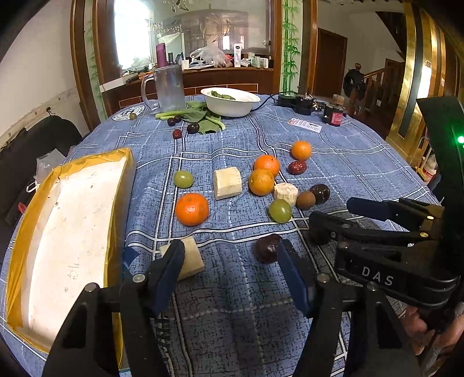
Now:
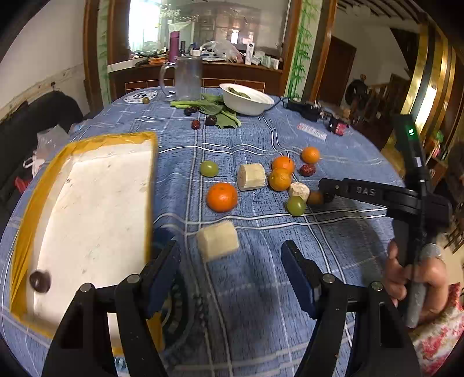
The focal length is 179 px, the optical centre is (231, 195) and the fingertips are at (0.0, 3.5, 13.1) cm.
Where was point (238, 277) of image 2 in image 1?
[204, 300]
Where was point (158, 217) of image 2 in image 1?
[127, 236]
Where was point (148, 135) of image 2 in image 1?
[123, 152]
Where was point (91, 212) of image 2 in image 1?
[73, 232]
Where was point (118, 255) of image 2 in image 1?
[94, 274]
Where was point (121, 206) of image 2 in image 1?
[99, 225]
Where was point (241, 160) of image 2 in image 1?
[220, 165]
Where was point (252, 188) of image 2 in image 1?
[227, 195]
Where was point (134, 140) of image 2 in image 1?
[113, 158]
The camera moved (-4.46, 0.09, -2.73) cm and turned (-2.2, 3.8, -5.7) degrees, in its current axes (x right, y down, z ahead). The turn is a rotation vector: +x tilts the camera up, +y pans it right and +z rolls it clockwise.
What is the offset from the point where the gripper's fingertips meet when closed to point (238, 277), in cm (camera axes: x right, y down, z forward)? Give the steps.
Same point in image 1: (204, 300)
Lens distortion: too large to triangulate
Depth ≈ 15.6 cm
Right of the camera ≈ 0.7 cm
Down from the camera ≈ 7.7 cm
From the fingertips = (right, down, depth) - fingertips = (0.7, 7.7, 15.6) - (0.0, 3.5, 13.1) = (0.7, 4.2, 2.5) cm
Is that point where the fingertips would close? no
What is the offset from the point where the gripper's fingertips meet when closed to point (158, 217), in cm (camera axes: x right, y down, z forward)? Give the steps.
Same point in image 1: (127, 236)
Lens distortion: too large to triangulate
Depth ≈ 18.2 cm
Right of the camera ≈ -7.9 cm
Down from the camera ≈ 2.4 cm
From the fingertips = (right, down, depth) - fingertips = (-7.9, 2.4, 18.2) - (0.0, 3.5, 13.1) = (-7.9, -1.1, 5.1) cm
Is that point where the fingertips would close? no
